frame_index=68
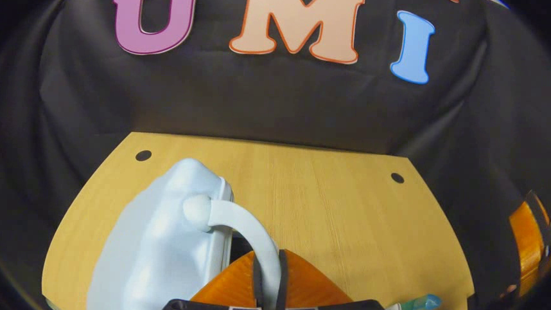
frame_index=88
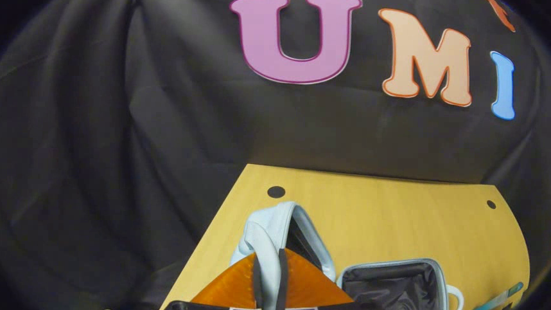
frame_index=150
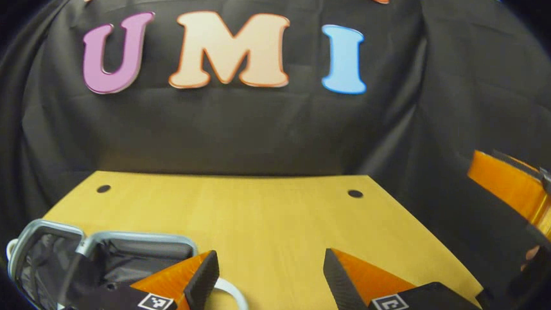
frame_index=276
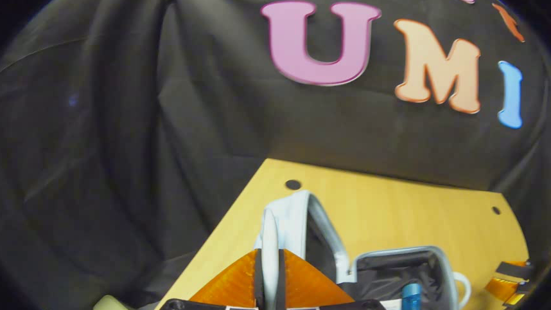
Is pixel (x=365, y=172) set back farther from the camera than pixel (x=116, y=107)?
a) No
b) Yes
b)
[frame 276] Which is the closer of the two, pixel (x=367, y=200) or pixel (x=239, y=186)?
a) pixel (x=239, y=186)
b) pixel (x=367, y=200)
b)
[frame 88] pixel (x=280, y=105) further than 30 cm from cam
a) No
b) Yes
b)
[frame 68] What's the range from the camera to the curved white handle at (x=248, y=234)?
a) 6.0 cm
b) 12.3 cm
b)
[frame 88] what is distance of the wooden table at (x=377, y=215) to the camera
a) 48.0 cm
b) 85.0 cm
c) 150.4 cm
a)
